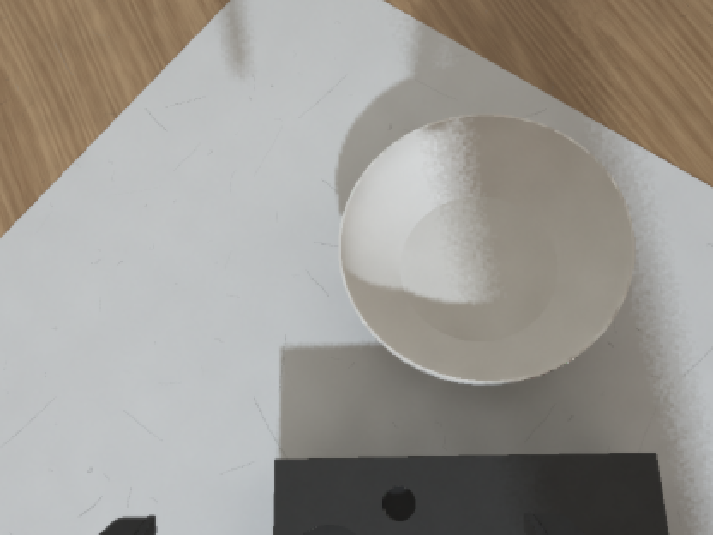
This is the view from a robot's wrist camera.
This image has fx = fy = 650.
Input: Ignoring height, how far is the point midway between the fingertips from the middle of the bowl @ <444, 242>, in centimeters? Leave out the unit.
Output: 13.1
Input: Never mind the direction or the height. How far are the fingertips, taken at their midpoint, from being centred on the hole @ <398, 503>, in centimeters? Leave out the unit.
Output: 0.8
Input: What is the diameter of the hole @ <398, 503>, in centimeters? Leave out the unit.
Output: 1.4
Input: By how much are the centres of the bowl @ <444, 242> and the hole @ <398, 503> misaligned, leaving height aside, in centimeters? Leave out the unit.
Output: 12.4
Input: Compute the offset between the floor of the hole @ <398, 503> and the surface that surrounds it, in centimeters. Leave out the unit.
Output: 0.9
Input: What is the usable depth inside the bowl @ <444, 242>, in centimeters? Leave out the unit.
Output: 3.6
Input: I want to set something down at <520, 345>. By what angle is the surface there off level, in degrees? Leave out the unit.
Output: 34
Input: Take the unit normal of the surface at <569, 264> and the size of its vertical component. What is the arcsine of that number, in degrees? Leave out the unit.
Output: 58
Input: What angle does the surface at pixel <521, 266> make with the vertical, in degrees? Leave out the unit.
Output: 90
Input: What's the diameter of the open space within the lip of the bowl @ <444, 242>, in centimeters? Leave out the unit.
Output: 13.3
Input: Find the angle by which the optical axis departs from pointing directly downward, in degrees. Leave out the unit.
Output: 22
